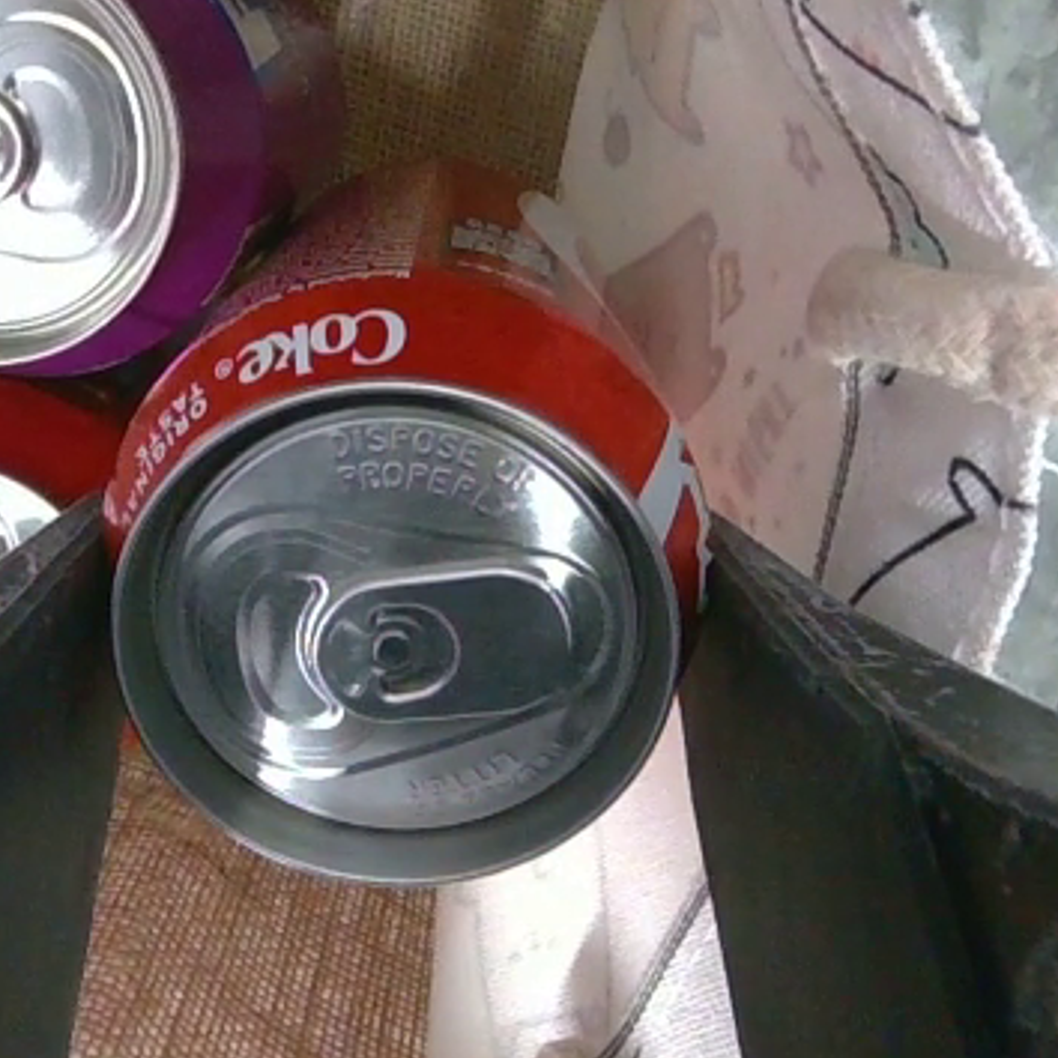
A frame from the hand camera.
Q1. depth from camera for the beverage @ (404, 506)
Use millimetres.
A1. 111 millimetres

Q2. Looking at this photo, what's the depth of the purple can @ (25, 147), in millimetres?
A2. 139 millimetres

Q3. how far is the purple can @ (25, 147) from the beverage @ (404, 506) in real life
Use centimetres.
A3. 6.6 centimetres

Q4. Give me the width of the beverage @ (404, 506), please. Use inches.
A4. 2.5 inches

